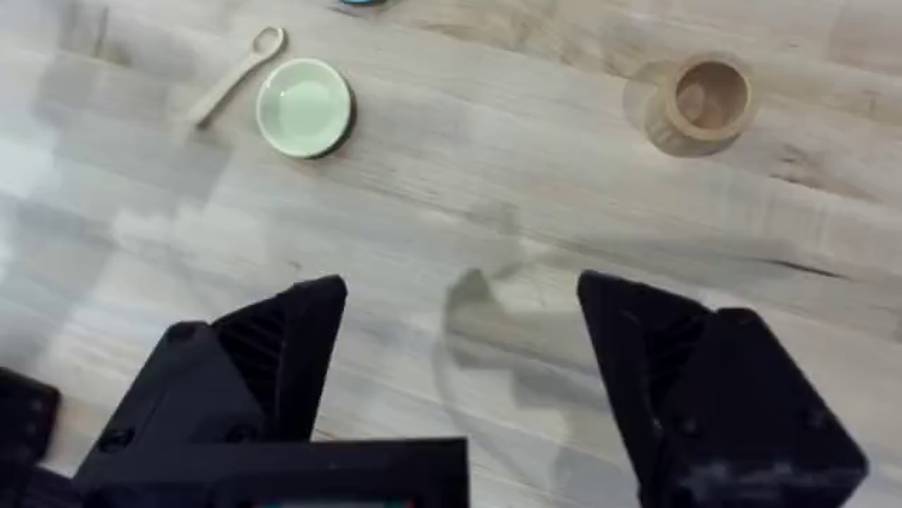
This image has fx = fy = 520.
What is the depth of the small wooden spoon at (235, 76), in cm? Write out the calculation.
True span ≈ 11.1 cm
Endpoints: (190, 122), (282, 29)
Span in the image = √((282 − 190)² + (122 − 29)²) = 131 px
Distance = focal length × true span / span in the image = 520 × 11.1 / 131 = 44.1 cm
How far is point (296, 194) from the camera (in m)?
0.427
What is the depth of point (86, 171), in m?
0.454
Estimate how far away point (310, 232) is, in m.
0.425
